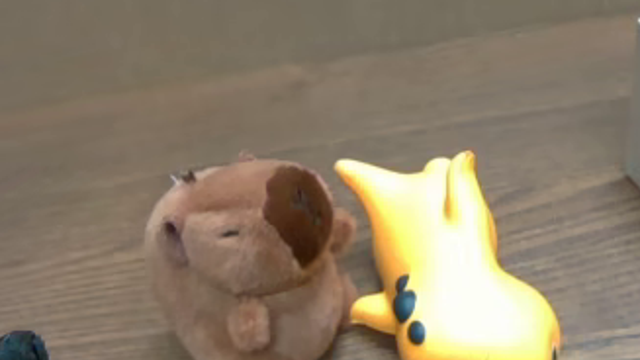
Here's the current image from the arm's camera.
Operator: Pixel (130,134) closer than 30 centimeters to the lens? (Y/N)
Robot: N
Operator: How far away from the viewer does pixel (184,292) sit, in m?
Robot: 0.272 meters
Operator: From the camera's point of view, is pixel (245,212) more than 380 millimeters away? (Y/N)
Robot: N
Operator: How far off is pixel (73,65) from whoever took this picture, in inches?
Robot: 24.5 inches
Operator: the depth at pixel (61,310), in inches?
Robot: 15.0 inches
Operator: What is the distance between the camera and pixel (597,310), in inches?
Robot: 11.8 inches
